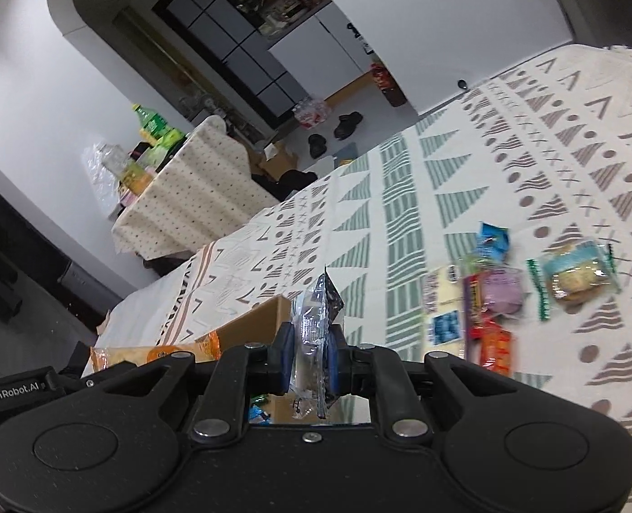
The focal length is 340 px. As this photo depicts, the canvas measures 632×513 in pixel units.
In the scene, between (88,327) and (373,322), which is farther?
(88,327)

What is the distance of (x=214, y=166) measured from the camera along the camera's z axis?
3.361ft

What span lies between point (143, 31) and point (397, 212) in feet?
11.64

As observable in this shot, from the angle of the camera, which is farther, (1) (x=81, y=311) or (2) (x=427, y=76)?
(1) (x=81, y=311)

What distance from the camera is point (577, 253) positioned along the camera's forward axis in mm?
222

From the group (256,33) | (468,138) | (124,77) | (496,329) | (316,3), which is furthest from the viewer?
(256,33)

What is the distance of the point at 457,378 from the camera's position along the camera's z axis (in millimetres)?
75

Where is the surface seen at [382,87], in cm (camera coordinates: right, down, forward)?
(38.8, -97.3, 174.2)

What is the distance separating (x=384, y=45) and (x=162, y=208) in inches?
44.08

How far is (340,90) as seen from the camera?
100.55 inches

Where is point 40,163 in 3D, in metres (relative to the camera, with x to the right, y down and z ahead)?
(-1.541, -0.509, 1.365)

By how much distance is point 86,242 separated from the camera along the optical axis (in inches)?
61.12

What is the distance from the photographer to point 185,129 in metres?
1.79

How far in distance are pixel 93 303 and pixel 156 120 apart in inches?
73.49

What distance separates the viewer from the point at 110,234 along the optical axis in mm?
1684

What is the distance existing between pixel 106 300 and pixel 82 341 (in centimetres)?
69.7

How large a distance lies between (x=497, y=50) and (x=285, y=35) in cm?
173.0

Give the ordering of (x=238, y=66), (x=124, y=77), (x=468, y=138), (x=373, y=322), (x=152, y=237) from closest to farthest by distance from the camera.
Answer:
1. (x=373, y=322)
2. (x=468, y=138)
3. (x=152, y=237)
4. (x=124, y=77)
5. (x=238, y=66)

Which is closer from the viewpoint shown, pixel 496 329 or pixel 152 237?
pixel 496 329

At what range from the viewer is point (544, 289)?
0.24m

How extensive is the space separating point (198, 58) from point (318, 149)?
1.96 m

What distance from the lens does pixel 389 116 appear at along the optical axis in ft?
5.92

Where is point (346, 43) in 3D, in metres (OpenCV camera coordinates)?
(0.241, -1.653, 2.243)
